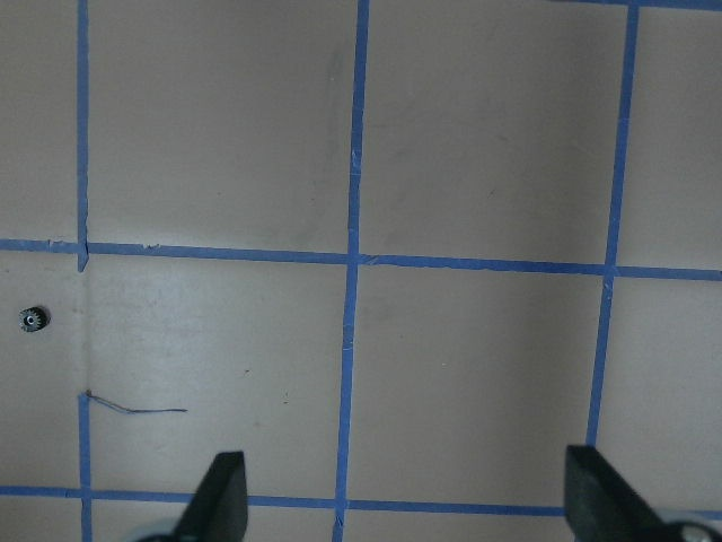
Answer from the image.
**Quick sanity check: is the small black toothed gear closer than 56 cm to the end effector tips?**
Yes.

